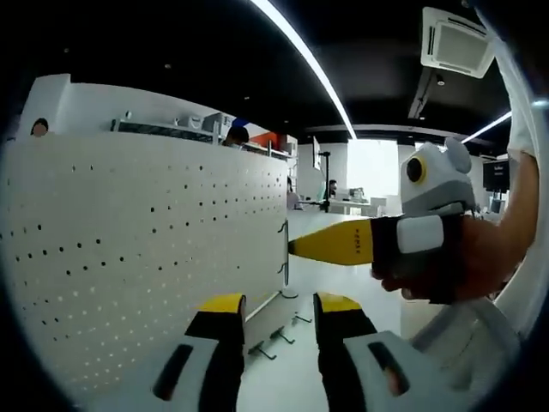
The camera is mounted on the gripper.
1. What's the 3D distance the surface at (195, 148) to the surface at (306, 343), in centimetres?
Somewhere around 40.4 cm.
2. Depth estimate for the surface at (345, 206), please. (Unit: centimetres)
Roughly 335.8 cm from the viewpoint.
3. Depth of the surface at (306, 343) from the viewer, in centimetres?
Maybe 29.5 cm.
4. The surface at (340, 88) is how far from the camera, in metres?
Estimated at 2.879 m.
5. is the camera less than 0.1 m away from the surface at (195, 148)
no
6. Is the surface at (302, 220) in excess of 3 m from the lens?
no
